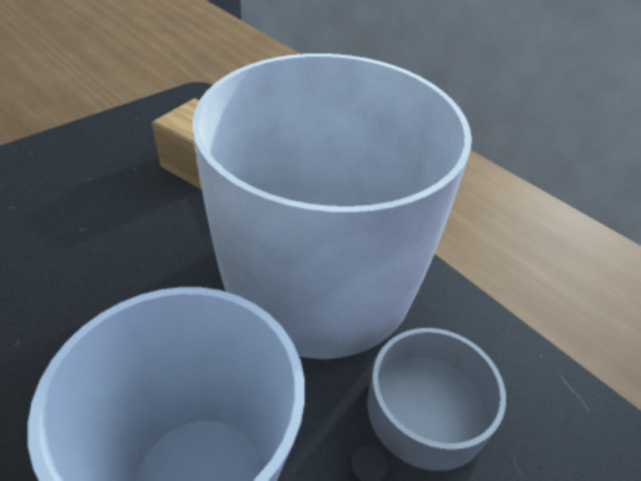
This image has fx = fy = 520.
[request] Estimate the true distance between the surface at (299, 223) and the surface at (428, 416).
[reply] 11.5 centimeters
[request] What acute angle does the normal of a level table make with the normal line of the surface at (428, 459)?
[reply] 89 degrees
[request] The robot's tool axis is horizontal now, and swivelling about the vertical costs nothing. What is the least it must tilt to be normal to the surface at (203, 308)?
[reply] 9 degrees
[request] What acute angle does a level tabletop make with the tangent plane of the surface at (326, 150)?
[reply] 87 degrees
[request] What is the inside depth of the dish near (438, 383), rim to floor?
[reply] 2.1 centimeters
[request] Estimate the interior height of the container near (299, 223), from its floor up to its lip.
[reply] 10.2 centimeters
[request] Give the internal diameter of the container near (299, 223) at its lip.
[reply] 11.1 centimeters
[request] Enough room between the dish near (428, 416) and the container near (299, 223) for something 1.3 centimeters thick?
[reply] no
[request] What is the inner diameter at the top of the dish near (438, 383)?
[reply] 5.3 centimeters
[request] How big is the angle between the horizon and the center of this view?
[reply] 46 degrees
